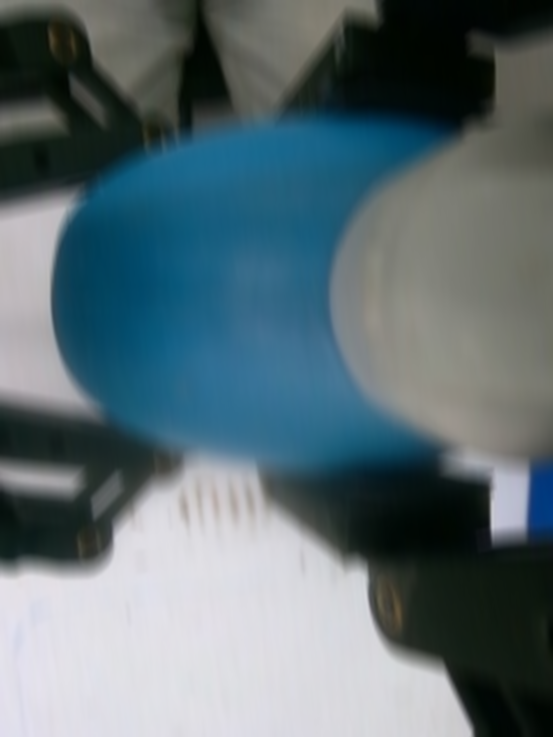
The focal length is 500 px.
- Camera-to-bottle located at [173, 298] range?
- 6.9cm
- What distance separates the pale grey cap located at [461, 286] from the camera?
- 5.1cm
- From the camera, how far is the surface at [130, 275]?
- 7.2cm
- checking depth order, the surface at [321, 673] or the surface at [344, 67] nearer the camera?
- The surface at [344, 67]
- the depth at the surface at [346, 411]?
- 6.8cm
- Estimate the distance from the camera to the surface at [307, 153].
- 6.8cm
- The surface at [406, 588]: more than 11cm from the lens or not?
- No
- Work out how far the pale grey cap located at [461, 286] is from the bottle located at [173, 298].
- 3.8cm
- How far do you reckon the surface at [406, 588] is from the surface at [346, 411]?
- 2.6cm
